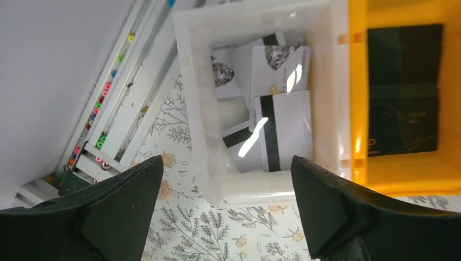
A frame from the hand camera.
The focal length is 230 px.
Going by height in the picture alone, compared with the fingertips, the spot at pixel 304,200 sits lower.
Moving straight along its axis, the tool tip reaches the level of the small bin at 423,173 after 27 mm.
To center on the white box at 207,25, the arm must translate left.
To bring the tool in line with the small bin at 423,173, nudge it right.
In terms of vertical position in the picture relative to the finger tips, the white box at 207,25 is further up.
